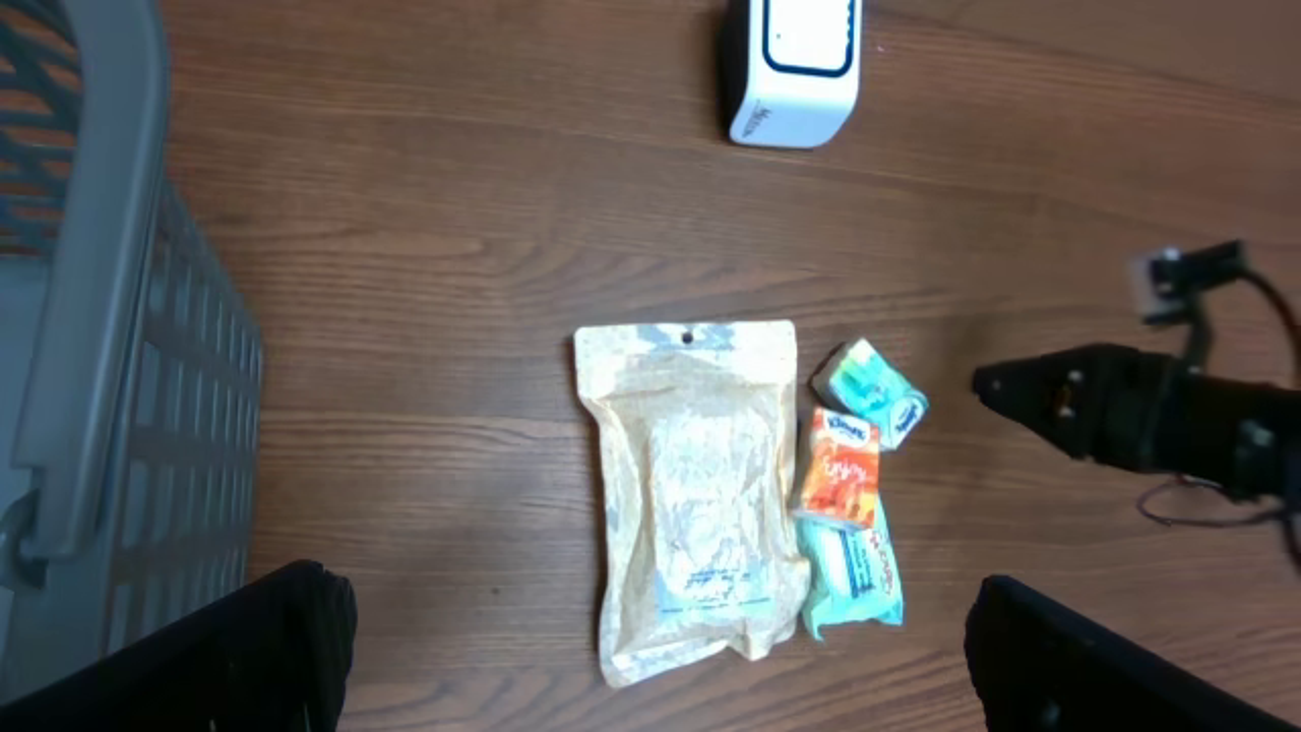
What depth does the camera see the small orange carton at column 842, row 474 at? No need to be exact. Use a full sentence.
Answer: The estimated depth of the small orange carton at column 842, row 474 from the camera is 44 centimeters.
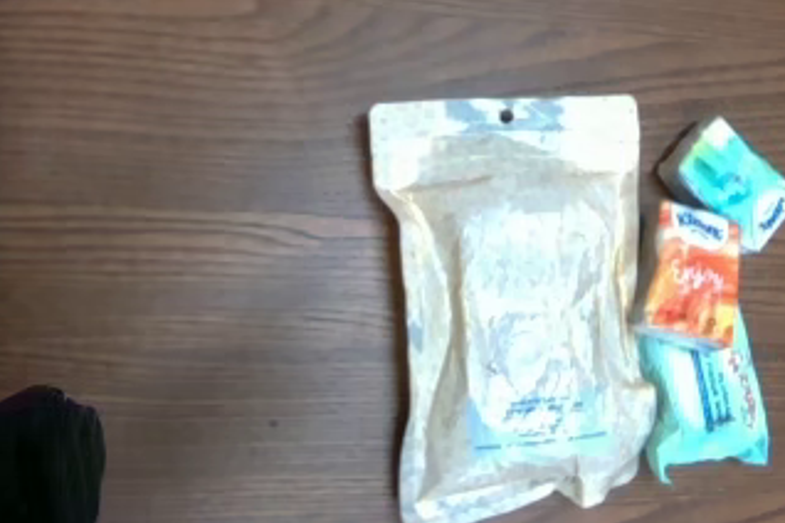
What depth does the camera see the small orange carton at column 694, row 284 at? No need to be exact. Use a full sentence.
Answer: The estimated depth of the small orange carton at column 694, row 284 from the camera is 44 centimeters.
